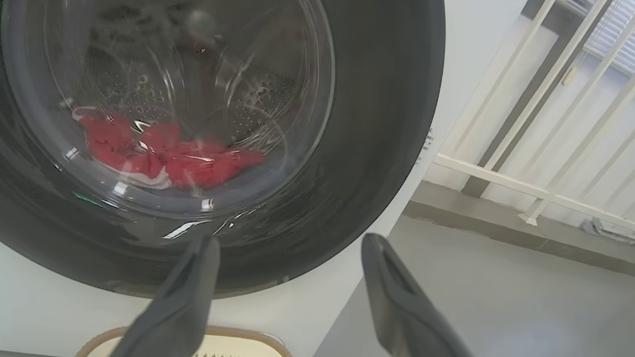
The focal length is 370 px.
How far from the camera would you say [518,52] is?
4.391 feet

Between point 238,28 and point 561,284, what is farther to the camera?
point 561,284

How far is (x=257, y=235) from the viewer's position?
403mm

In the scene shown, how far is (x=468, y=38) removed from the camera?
37.1 cm

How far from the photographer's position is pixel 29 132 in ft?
1.065

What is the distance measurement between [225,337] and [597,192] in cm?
182.8

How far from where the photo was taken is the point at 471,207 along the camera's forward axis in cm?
153.7

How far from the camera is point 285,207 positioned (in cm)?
40.2

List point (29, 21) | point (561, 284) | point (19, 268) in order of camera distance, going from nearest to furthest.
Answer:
1. point (29, 21)
2. point (19, 268)
3. point (561, 284)

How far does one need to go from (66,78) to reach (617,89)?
176.9cm

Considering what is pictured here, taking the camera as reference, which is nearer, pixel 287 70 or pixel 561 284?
pixel 287 70

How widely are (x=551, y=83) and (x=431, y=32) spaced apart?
1361 millimetres

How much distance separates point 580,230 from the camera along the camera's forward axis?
179.3 cm

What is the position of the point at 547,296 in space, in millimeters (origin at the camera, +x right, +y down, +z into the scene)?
(750, 385, 1239)

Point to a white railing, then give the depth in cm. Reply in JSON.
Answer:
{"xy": [561, 72], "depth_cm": 139.8}

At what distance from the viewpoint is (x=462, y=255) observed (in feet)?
4.152

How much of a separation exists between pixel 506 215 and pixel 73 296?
1.603 m

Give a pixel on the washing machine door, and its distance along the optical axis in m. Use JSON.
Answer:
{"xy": [395, 110], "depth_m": 0.346}

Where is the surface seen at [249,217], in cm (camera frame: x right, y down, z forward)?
(-7.6, 4.4, 40.9)
